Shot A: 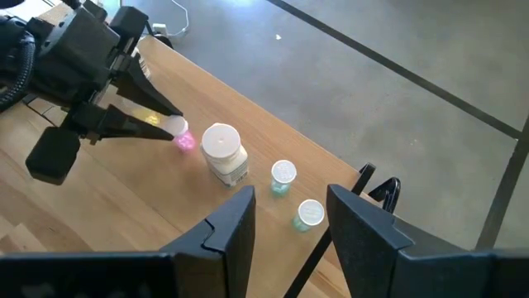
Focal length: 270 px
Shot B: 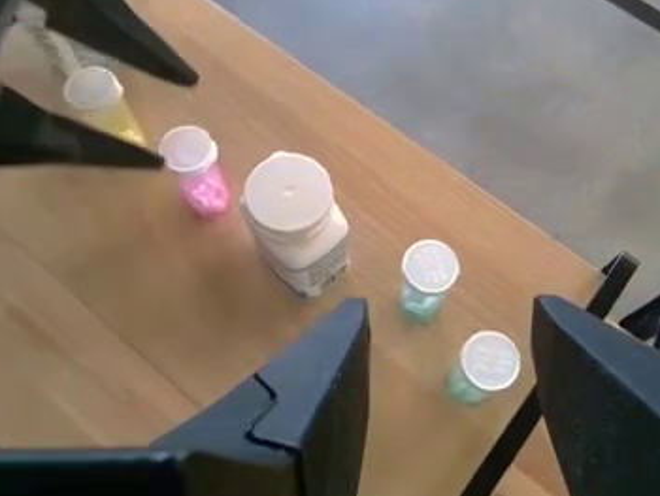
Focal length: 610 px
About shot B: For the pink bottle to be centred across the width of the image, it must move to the right.
